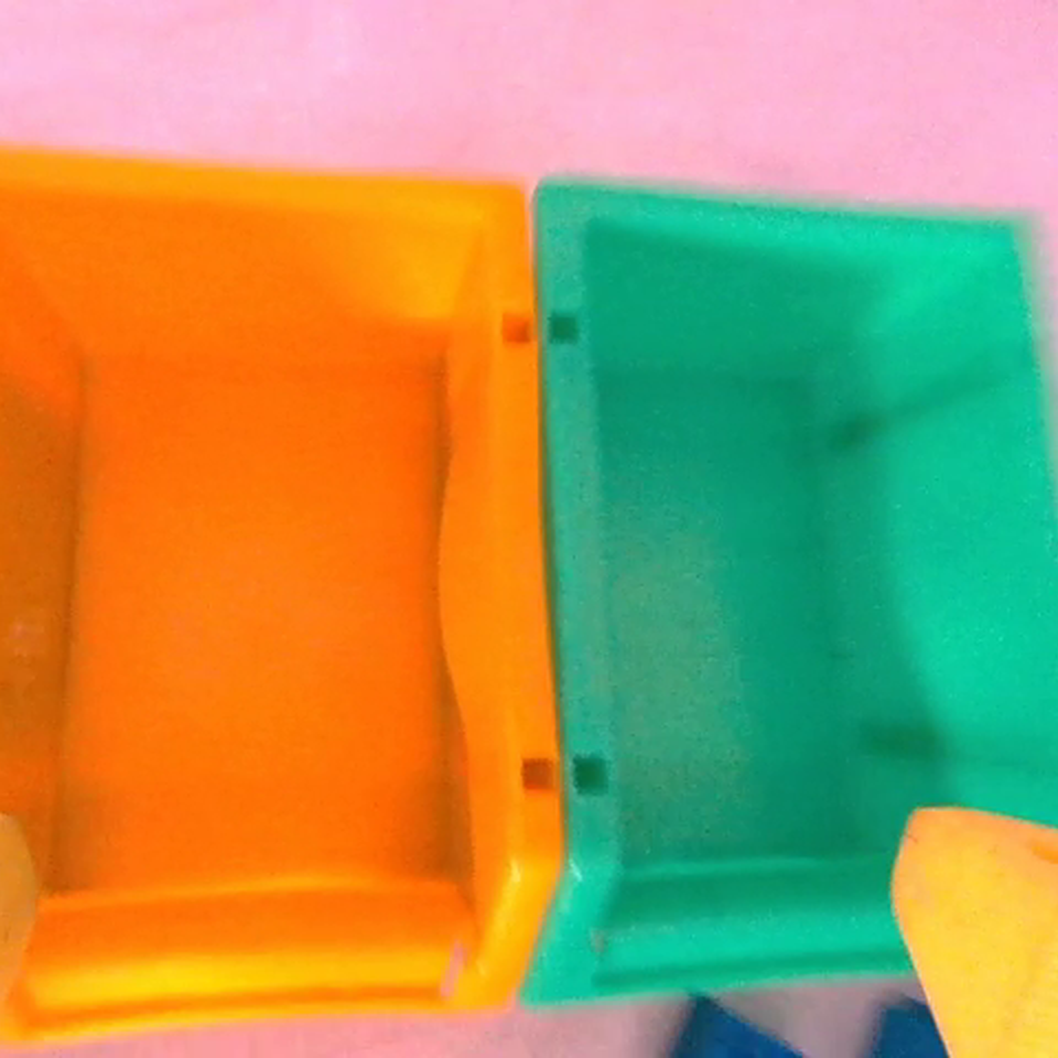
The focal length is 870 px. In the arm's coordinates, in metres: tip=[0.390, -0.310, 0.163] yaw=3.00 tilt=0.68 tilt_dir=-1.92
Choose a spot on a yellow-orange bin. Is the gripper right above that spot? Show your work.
Yellow-orange bin: pixel (250, 598)
Spot straight below the gripper: (367, 776)
Error right in the picture ≈ -0.033 m
Error up in the picture ≈ 0.047 m
Picture right, in the arm's axes = (cos(yaw), sin(yaw)) = (cos(3.00), sin(3.00)) = (-0.990, 0.141)
Picture up, in the arm's axes = (-sin(yaw), cos(yaw)) = (-0.141, -0.990)
Move = error right × picture right + error up × picture up = -0.033 × (-0.990, 0.141) + 0.047 × (-0.141, -0.990) = (0.026, -0.051) m
Target = tip + move = (0.390, -0.310) + (0.026, -0.051) = (0.416, -0.361) m
Distance to move = √(0.026² + (-0.051)²) = 0.057 m
Lined up (within 0.02 m)? 0.057 ≥ 0.02, so no
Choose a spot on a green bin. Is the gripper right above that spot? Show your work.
Green bin: pixel (799, 598)
Spot straight below the gripper: (367, 776)
Error right in the picture ≈ 0.127 m
Error up in the picture ≈ 0.049 m
Picture right, in the arm's axes = (cos(yaw), sin(yaw)) = (cos(3.00), sin(3.00)) = (-0.990, 0.141)
Picture up, in the arm's axes = (-sin(yaw), cos(yaw)) = (-0.141, -0.990)
Move = error right × picture right + error up × picture up = 0.127 × (-0.990, 0.141) + 0.049 × (-0.141, -0.990) = (-0.133, -0.031) m
Target = tip + move = (0.390, -0.310) + (-0.133, -0.031) = (0.257, -0.341) m
Distance to move = √((-0.133)² + (-0.031)²) = 0.137 m
Lined up (within 0.02 m)? 0.137 ≥ 0.02, so no
